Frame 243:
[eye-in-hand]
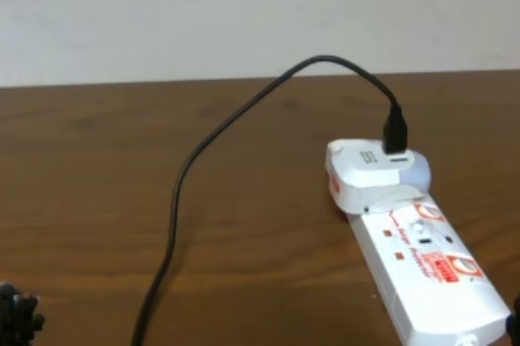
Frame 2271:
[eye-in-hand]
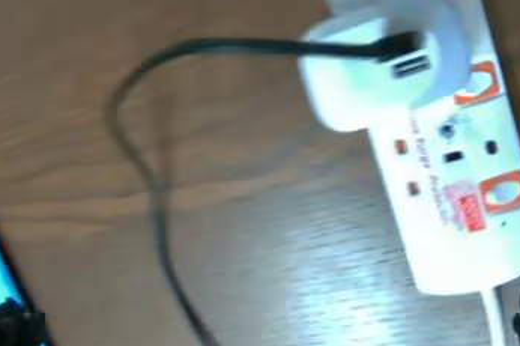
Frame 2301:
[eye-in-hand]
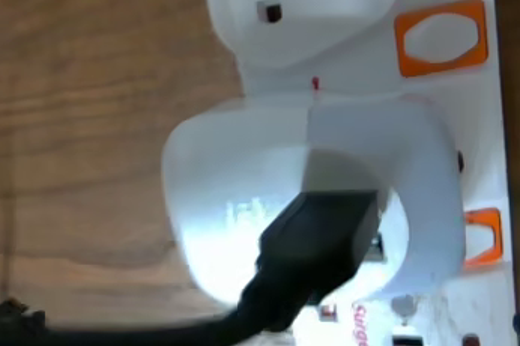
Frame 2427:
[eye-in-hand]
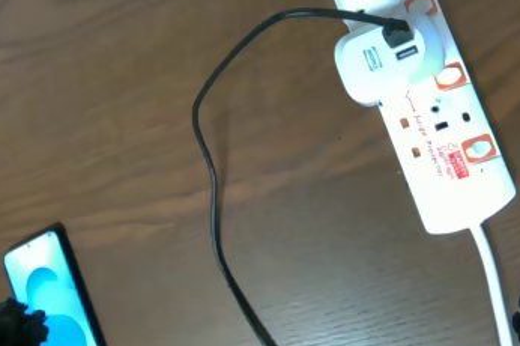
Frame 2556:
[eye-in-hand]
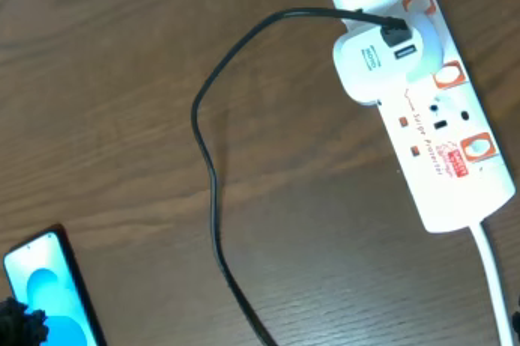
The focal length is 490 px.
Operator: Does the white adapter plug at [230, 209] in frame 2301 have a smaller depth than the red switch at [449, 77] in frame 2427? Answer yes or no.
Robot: Yes.
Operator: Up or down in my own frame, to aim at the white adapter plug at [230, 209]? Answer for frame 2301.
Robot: Up.
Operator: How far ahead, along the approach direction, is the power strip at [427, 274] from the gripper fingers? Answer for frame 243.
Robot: 6.6 inches.
